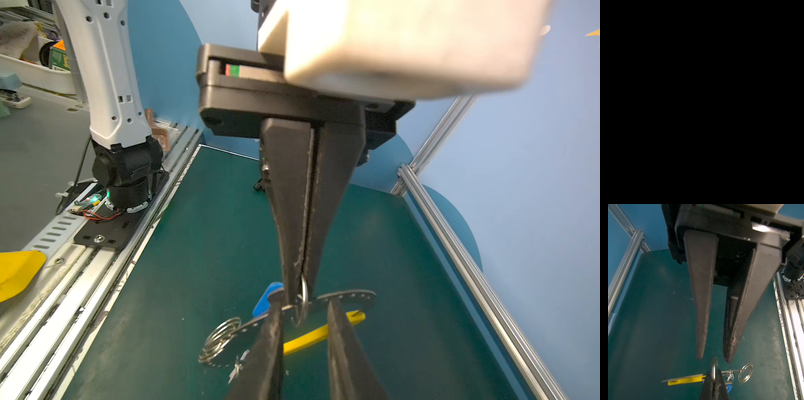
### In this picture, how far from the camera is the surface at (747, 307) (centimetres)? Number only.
6.9

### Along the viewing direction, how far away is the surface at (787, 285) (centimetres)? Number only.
38.8

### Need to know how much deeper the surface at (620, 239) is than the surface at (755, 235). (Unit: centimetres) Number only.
50.0

